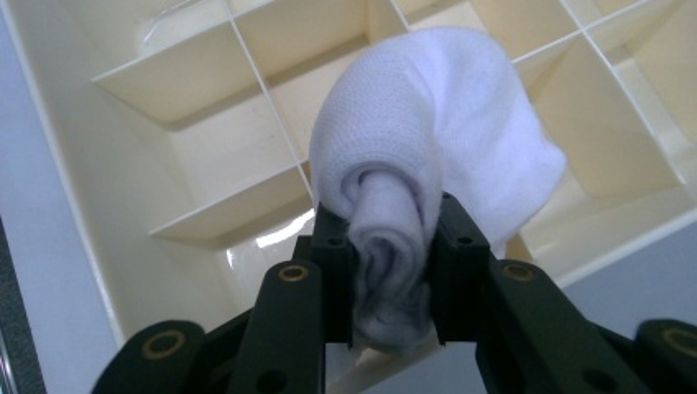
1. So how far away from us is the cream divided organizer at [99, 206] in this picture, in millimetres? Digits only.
103
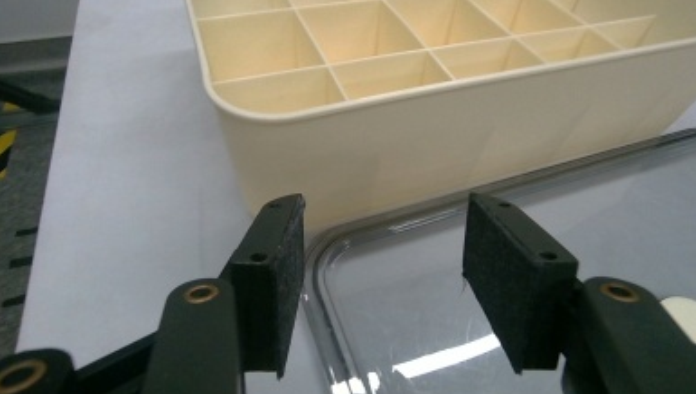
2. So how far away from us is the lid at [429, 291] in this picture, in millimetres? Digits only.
176
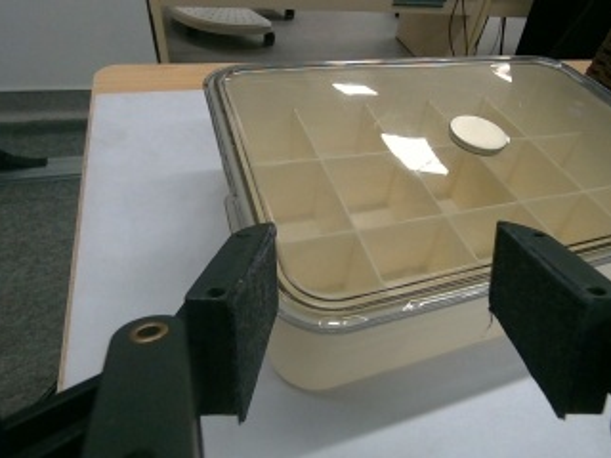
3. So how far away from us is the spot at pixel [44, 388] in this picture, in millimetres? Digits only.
817
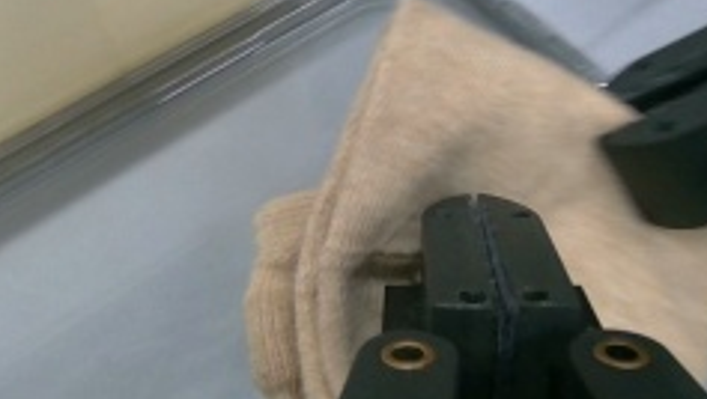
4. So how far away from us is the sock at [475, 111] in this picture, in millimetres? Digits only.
97
